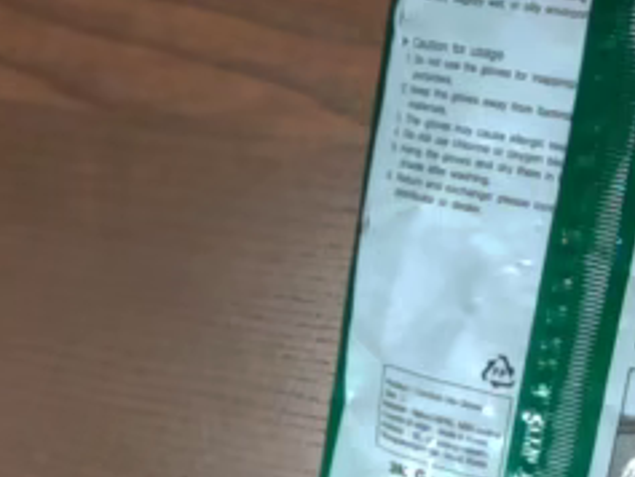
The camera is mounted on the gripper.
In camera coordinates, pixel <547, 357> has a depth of 0.19 m.
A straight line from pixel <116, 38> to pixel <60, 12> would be 0.02 m long.
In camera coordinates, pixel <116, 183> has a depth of 0.29 m.
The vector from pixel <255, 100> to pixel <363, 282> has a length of 0.07 m.
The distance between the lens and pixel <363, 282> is 0.22 m.
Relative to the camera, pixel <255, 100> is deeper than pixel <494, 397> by 0.06 m.
